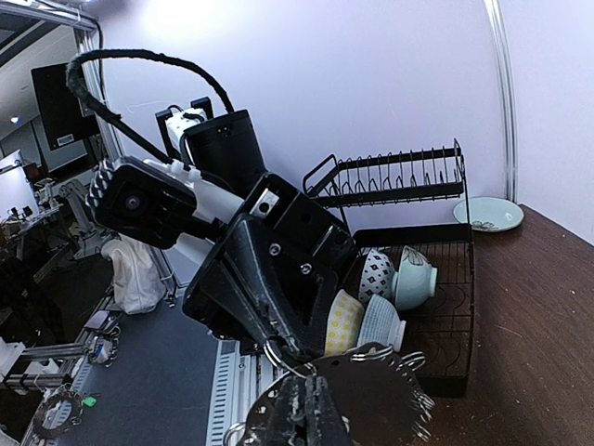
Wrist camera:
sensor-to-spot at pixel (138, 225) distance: 0.150 meters.
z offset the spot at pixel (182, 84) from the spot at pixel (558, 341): 0.264 meters.
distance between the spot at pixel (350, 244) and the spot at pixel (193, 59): 0.621 meters.
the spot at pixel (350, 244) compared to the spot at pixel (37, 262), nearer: The spot at pixel (350, 244).
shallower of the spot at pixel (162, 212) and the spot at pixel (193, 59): The spot at pixel (162, 212).
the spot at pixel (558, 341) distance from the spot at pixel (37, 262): 4.425 meters.
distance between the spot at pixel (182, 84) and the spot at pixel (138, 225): 0.593 meters.
